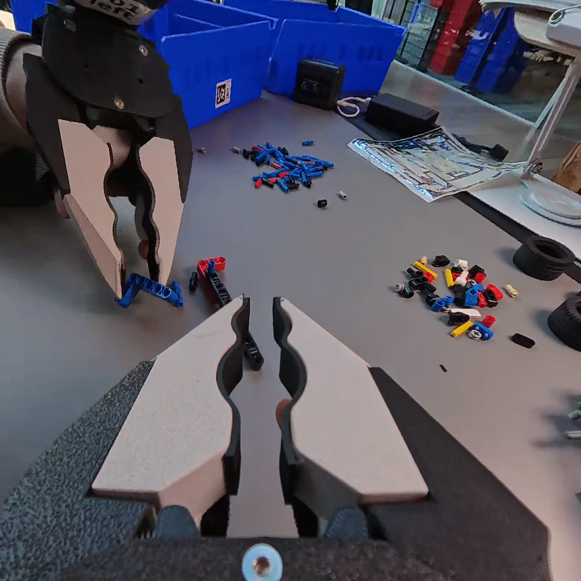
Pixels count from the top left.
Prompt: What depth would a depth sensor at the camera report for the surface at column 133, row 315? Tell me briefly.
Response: The distance between the lens and the surface at column 133, row 315 is 22.4 centimeters.

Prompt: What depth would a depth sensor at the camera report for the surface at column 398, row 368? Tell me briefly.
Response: The distance between the lens and the surface at column 398, row 368 is 23.2 centimeters.

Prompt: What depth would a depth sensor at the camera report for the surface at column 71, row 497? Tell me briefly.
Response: The distance between the lens and the surface at column 71, row 497 is 5.5 centimeters.

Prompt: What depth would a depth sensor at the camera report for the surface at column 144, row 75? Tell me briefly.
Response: The distance between the lens and the surface at column 144, row 75 is 22.3 centimeters.

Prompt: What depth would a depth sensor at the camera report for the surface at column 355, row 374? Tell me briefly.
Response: The distance between the lens and the surface at column 355, row 374 is 9.1 centimeters.

